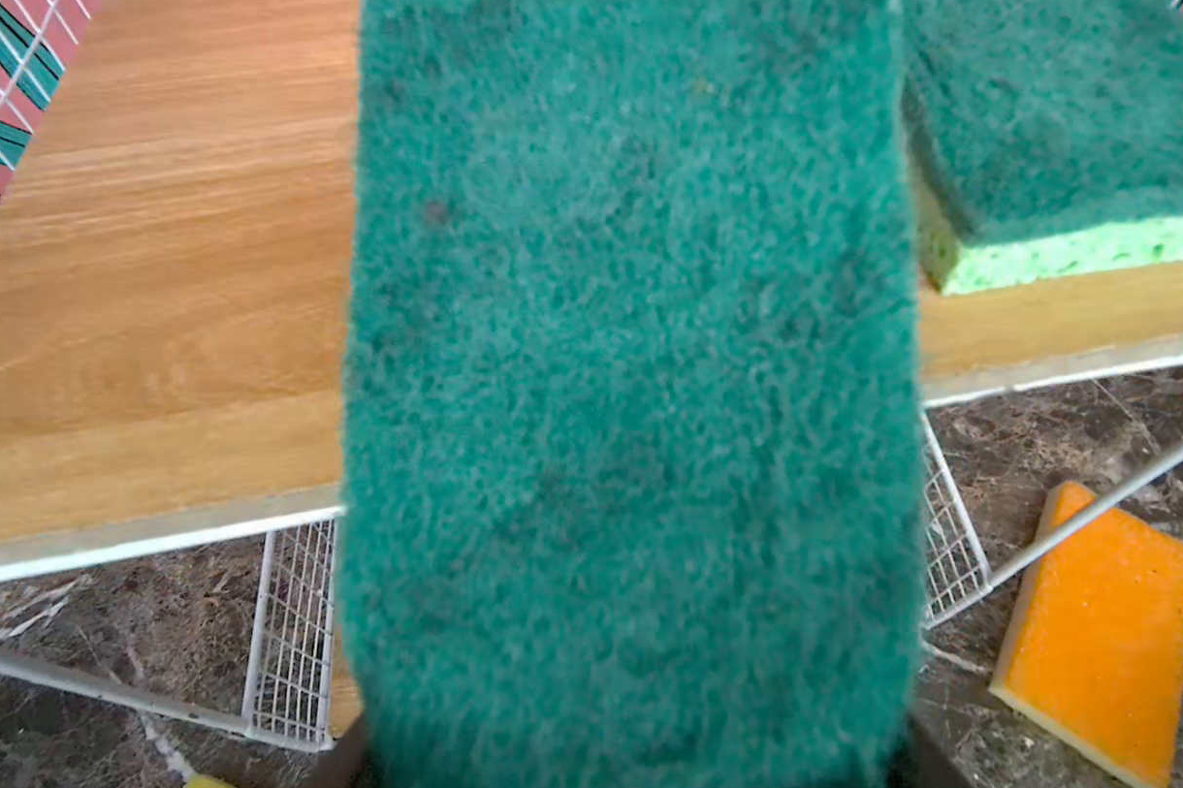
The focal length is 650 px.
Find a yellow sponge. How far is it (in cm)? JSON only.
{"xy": [1101, 633], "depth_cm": 31.7}
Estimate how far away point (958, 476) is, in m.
0.38
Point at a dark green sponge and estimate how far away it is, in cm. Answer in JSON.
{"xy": [680, 148], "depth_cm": 6.9}
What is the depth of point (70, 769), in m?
0.30
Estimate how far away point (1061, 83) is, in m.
0.13
